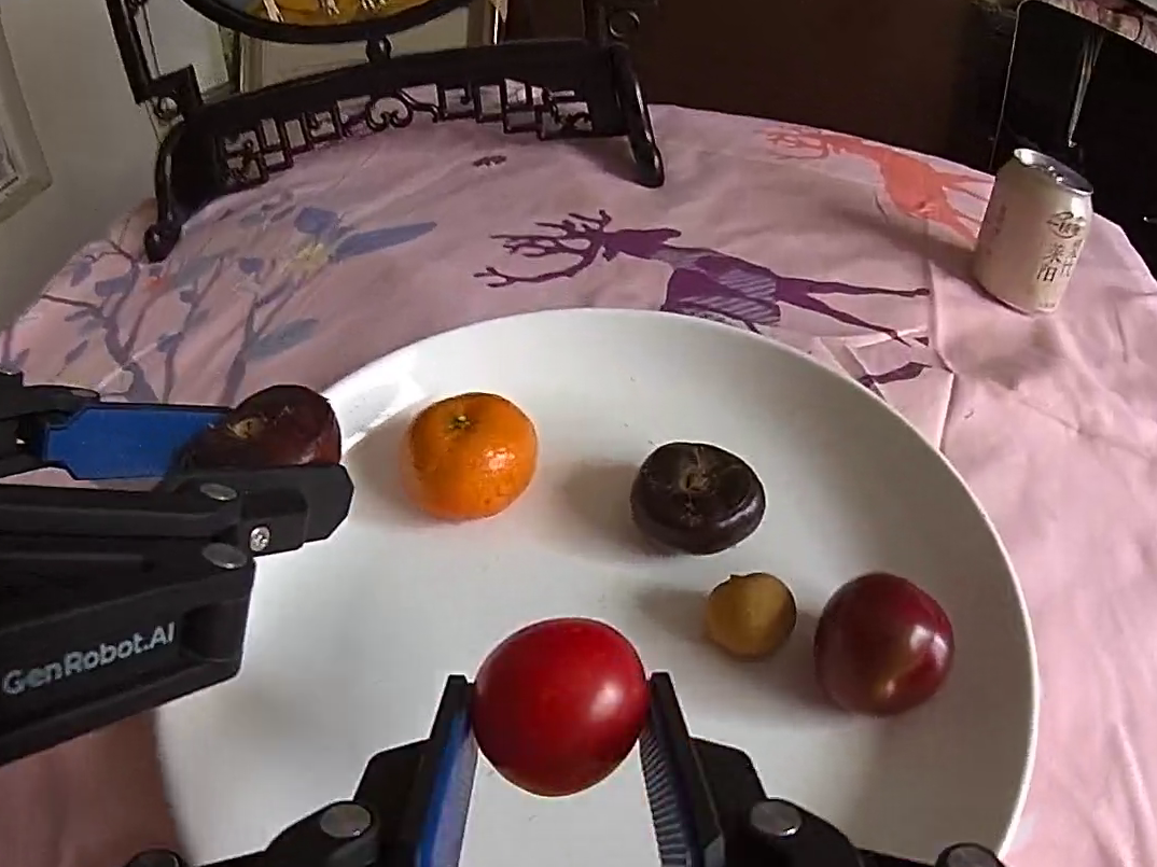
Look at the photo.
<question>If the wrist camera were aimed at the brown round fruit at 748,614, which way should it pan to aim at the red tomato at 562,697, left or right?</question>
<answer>left</answer>
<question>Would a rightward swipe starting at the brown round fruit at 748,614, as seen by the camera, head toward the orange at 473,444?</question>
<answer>no</answer>
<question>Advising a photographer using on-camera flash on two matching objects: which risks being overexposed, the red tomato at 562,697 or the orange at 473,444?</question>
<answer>the red tomato</answer>
